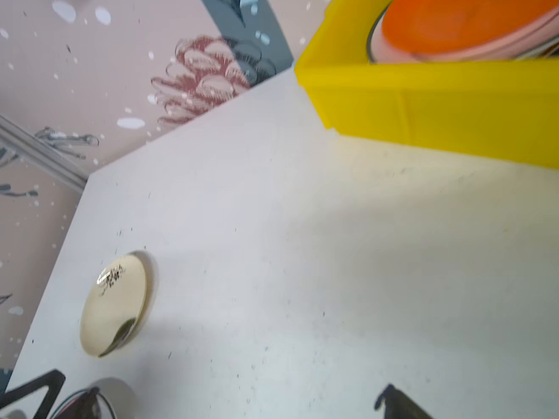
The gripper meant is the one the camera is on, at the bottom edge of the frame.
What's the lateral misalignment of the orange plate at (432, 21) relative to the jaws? Right: 17.1 cm
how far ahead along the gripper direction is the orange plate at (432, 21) 25.5 cm
